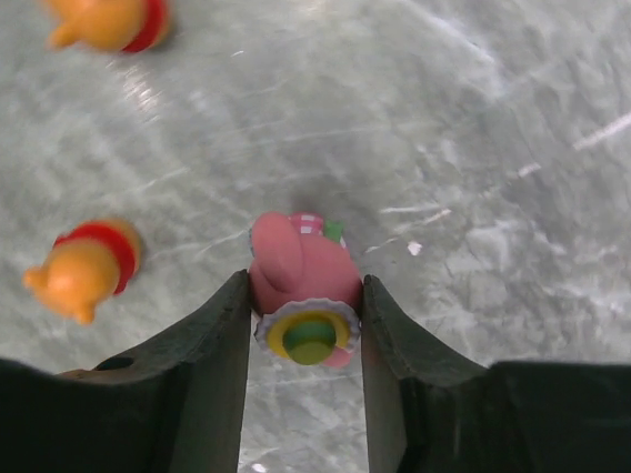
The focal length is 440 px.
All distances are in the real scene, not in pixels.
Distance between the spot at column 297, row 234 and the spot at column 58, row 161 please
About 9.8 cm apart.
Is the spot at column 66, row 203 more in the foreground than the spot at column 297, row 234? Write 1 for yes and 0 for no.
0
What distance separates the spot at column 551, row 19 from the spot at column 149, row 148?
Around 15.7 cm.
What's the distance from my viewpoint to the spot at column 149, row 148?
Around 16.6 cm.
If I'm looking through this camera, how far away is the spot at column 241, row 100?
That's 16.1 cm.
Measure the straight-line distance from the spot at column 327, row 152 to the spot at column 241, row 100.
It comes to 3.8 cm.
For this image, is the spot at column 551, row 19 less than 30 cm away from the camera? Write 1 for yes and 0 for no.
1
